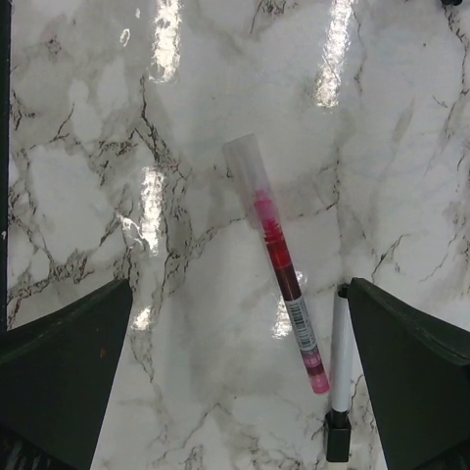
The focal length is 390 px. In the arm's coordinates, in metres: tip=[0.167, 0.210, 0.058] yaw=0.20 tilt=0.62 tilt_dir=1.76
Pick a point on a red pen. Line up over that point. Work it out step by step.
Red pen: at (281, 264)
Spot straight below the gripper: (240, 252)
Gap right in the image ≈ 0.021 m
Gap up in the image ≈ -0.004 m
Image right, in the arm's axes = (cos(yaw), sin(yaw)) = (cos(0.20), sin(0.20)) = (0.980, 0.199)
Image up, in the arm's axes = (-sin(yaw), cos(yaw)) = (-0.199, 0.980)
Move = gap right × image right + gap up × image up = 0.021 × (0.980, 0.199) + (-0.004) × (-0.199, 0.980) = (0.021, 0.000) m
Target = tip + move = (0.167, 0.210) + (0.021, 0.000) = (0.188, 0.210) m
Length of the move = √(0.021² + 0.000²) = 0.021 m
Lined up before the move (within 0.02 m)? 0.021 ≥ 0.02, so no
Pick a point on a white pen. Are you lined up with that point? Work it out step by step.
White pen: at (339, 344)
Spot straight below the gripper: (240, 252)
Gap right in the image ≈ 0.052 m
Gap up in the image ≈ -0.051 m
Image right, in the arm's axes = (cos(yaw), sin(yaw)) = (cos(0.20), sin(0.20)) = (0.980, 0.199)
Image up, in the arm's axes = (-sin(yaw), cos(yaw)) = (-0.199, 0.980)
Move = gap right × image right + gap up × image up = 0.052 × (0.980, 0.199) + (-0.051) × (-0.199, 0.980) = (0.061, -0.040) m
Target = tip + move = (0.167, 0.210) + (0.061, -0.040) = (0.228, 0.170) m
Length of the move = √(0.061² + (-0.040)²) = 0.073 m
Lined up (within 0.02 m)? 0.073 ≥ 0.02, so no
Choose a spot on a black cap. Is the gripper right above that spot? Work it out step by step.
Black cap: at (335, 435)
Spot straight below the gripper: (240, 252)
Gap right in the image ≈ 0.050 m
Gap up in the image ≈ -0.104 m
Image right, in the arm's axes = (cos(yaw), sin(yaw)) = (cos(0.20), sin(0.20)) = (0.980, 0.199)
Image up, in the arm's axes = (-sin(yaw), cos(yaw)) = (-0.199, 0.980)
Move = gap right × image right + gap up × image up = 0.050 × (0.980, 0.199) + (-0.104) × (-0.199, 0.980) = (0.070, -0.092) m
Target = tip + move = (0.167, 0.210) + (0.070, -0.092) = (0.237, 0.118) m
Length of the move = √(0.070² + (-0.092)²) = 0.116 m
Lined up (within 0.02 m)? 0.116 ≥ 0.02, so no
